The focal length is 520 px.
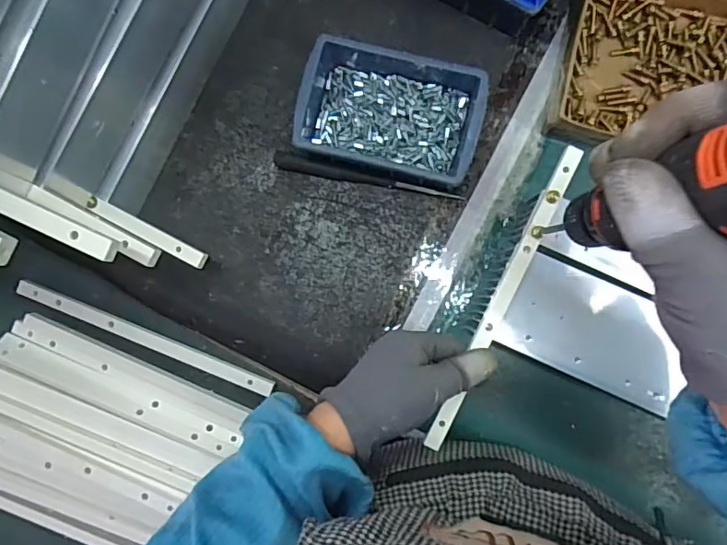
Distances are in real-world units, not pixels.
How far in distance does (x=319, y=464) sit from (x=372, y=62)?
1.103 ft

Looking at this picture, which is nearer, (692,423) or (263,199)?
(692,423)

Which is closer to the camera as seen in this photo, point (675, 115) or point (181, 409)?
point (675, 115)

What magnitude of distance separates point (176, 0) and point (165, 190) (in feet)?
0.52

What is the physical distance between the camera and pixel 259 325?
475 millimetres

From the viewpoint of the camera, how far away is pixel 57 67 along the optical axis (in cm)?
32.8

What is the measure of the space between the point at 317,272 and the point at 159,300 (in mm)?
147

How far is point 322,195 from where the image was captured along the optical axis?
1.548 feet

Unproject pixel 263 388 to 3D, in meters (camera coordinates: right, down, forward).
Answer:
(-0.088, 0.101, 0.458)

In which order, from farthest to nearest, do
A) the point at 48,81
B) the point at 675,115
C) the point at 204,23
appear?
the point at 204,23, the point at 48,81, the point at 675,115

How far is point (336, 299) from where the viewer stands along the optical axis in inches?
18.47

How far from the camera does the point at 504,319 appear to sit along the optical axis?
0.40 m

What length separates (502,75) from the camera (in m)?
0.47

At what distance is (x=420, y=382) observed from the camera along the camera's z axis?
356 mm

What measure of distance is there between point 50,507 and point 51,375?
0.391 feet

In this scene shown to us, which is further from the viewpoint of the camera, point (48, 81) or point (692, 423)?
point (48, 81)

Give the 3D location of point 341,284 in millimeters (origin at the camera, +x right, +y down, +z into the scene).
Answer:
(-20, 10, 469)

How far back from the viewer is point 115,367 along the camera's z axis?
1.554 feet

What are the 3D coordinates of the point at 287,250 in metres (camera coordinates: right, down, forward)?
(-0.068, -0.019, 0.471)

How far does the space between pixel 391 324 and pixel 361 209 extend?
0.348 ft

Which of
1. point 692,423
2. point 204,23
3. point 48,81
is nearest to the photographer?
point 692,423

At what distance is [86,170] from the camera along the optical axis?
399 mm

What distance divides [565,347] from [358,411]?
0.17 m
